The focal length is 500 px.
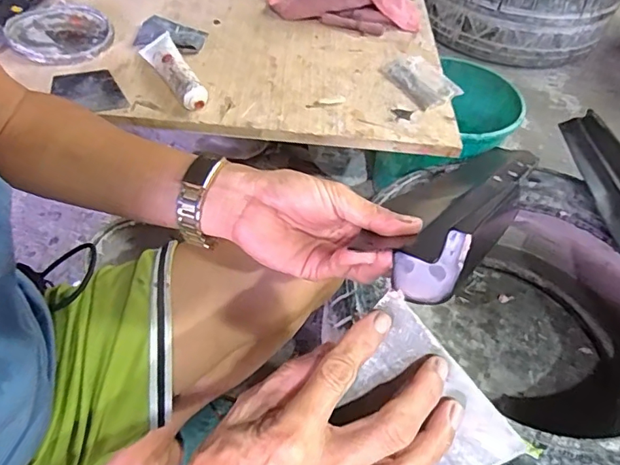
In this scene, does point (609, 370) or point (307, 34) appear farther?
point (609, 370)

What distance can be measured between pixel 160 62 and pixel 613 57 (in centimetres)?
158.1

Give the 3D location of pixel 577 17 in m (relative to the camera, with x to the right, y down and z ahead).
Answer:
(0.779, -0.626, 1.505)

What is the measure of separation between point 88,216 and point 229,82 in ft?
1.653

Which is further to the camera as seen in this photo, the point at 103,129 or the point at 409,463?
the point at 103,129

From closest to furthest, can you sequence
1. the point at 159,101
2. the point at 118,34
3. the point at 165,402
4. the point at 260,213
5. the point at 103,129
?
the point at 260,213, the point at 103,129, the point at 165,402, the point at 159,101, the point at 118,34

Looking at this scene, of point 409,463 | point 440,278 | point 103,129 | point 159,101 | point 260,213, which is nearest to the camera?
point 409,463

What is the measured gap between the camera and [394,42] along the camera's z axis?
856mm

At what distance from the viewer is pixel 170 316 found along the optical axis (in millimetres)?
507

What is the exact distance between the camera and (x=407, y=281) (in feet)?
0.940

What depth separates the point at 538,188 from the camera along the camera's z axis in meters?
0.884

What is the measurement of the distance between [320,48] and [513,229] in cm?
54.5

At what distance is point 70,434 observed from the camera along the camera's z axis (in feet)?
1.532

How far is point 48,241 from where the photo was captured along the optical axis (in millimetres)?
1005

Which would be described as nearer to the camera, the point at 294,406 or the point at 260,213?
the point at 294,406

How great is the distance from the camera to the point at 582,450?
1.945 ft

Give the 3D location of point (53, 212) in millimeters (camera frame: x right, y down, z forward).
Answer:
(-546, -43, 1050)

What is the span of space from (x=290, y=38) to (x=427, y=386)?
705 mm

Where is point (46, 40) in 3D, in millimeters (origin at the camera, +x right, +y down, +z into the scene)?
(-390, -284, 736)

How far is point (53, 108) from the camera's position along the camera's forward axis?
38.5cm

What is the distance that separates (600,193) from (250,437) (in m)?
0.829

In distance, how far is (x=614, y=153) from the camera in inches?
36.00

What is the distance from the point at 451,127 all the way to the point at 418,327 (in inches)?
19.65
